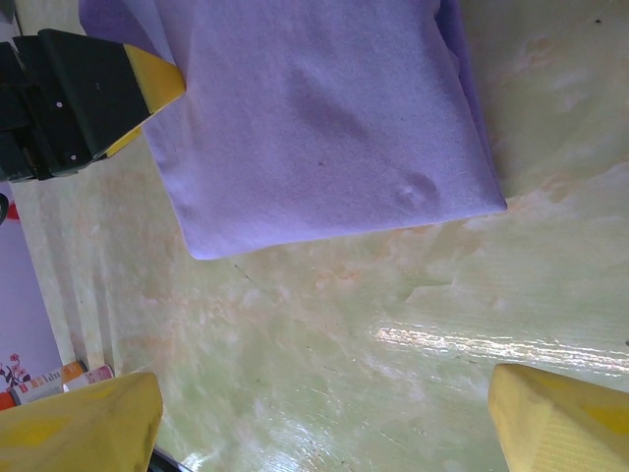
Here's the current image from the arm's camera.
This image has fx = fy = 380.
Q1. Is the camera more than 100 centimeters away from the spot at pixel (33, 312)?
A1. no

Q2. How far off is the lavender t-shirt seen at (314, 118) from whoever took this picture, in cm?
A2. 17.2

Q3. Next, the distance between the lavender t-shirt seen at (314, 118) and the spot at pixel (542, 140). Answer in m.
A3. 0.092

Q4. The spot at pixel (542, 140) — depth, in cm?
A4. 14.1

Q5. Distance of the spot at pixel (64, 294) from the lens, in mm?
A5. 551

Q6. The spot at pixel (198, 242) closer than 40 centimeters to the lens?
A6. yes

